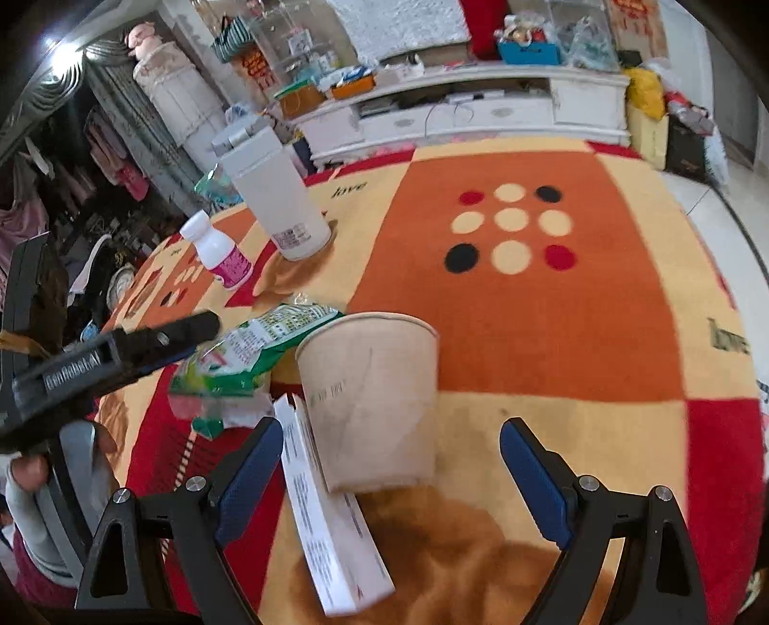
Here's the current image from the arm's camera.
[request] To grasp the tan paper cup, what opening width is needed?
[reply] 6.6 cm
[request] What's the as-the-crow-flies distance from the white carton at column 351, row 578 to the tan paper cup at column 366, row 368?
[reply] 10.3 cm
